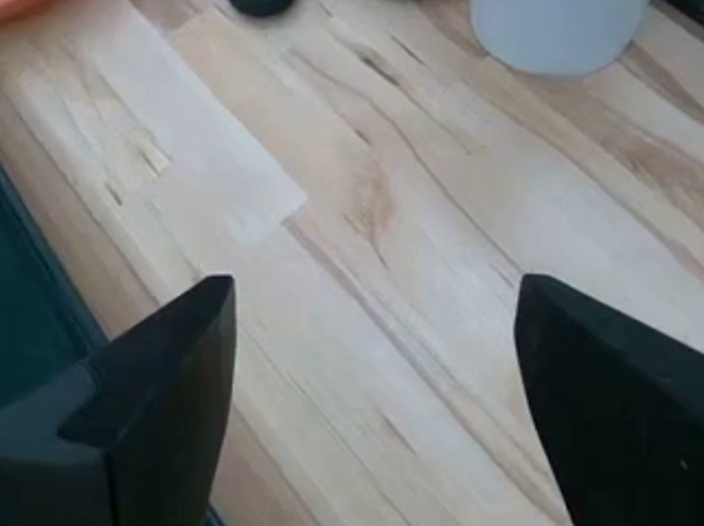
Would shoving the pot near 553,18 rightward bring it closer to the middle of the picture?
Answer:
no
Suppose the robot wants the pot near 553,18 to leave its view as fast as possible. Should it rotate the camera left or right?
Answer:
left
